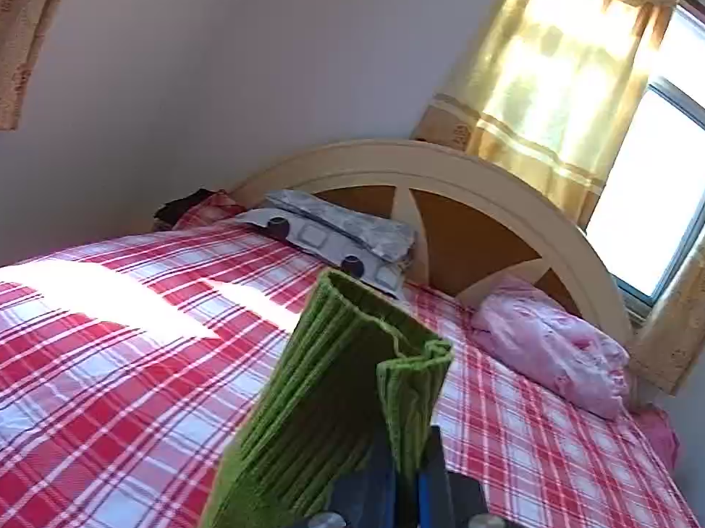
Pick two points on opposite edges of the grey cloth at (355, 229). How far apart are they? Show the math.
True size ~ 52.2 cm
Edge pixels: (264, 199), (411, 248)
Size in the image = sqrt((411 - 264)**2 + (248 - 199)**2) = 155 px
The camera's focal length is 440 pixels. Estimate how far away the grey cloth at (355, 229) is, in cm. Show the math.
Depth = focal length * true size / size in the image = 440 * 52.2 / 155 = 148.2 cm
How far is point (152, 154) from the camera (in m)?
1.605
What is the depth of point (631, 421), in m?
1.450
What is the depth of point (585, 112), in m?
1.513
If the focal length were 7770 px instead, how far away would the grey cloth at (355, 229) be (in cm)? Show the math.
Depth = focal length * true size / size in the image = 7770 * 52.2 / 155 = 2616.7 cm
